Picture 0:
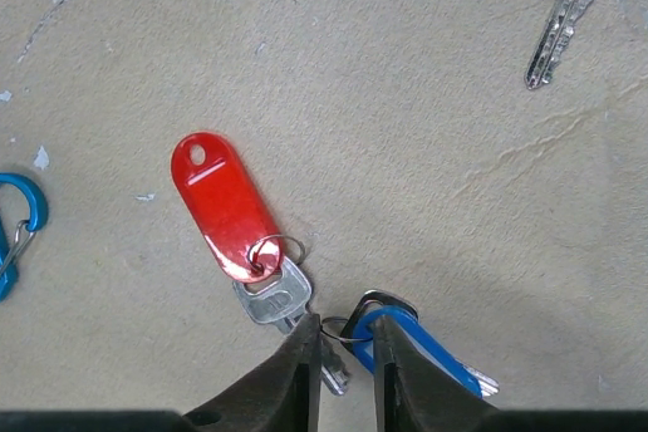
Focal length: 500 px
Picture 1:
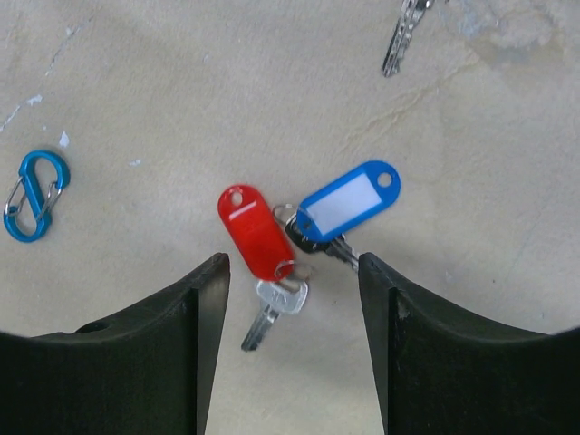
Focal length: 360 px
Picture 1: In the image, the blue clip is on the left.
